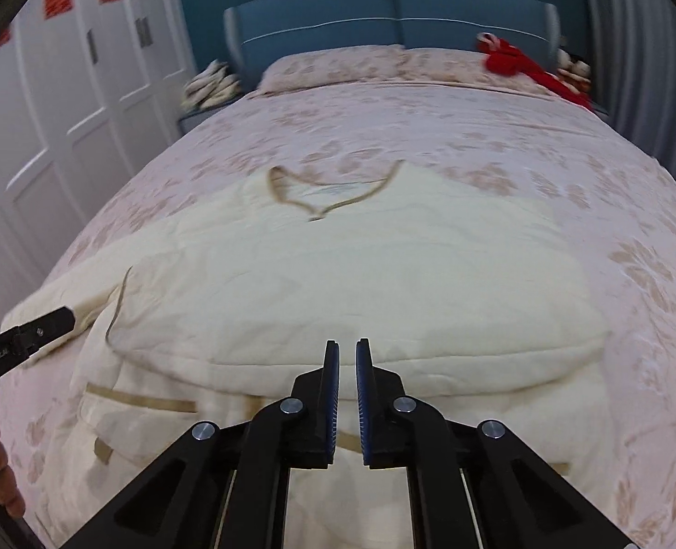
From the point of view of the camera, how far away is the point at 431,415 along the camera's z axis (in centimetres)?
6.9

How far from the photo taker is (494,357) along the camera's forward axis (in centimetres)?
15.0

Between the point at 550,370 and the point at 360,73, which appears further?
the point at 360,73

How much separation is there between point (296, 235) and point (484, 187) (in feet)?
0.882

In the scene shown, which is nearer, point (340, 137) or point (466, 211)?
point (466, 211)

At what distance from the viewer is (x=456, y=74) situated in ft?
2.975

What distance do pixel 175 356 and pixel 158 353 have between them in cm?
2.2

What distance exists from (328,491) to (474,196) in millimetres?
302

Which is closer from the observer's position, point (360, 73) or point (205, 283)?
point (205, 283)

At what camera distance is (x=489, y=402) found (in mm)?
147

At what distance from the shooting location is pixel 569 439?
11.1 cm

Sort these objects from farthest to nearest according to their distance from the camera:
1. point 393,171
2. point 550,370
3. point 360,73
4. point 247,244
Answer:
point 360,73, point 393,171, point 247,244, point 550,370

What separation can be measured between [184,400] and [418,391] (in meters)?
0.174

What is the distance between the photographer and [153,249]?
310 millimetres

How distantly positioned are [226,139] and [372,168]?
1.660 feet

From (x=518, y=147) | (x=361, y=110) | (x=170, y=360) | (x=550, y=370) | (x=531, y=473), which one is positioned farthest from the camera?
(x=361, y=110)

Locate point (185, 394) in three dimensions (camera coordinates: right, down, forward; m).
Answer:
(-0.121, 0.094, 0.187)

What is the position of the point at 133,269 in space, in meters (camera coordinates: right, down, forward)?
(-0.253, -0.007, 0.288)

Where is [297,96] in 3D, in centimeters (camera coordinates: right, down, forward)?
(-16.4, -69.3, 95.3)

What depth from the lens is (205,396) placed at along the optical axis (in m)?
0.185

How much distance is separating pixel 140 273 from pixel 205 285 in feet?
0.360

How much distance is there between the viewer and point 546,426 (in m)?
0.123

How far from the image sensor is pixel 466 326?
0.168 meters
